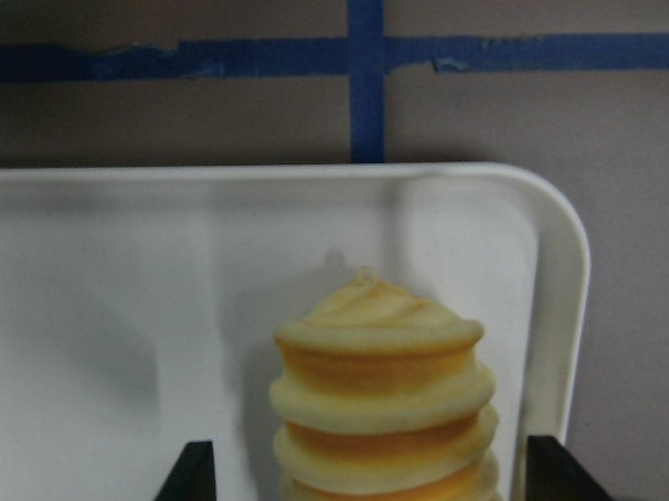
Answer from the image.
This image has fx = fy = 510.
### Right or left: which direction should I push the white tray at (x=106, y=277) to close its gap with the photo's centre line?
Right

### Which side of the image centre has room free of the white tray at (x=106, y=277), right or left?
Right

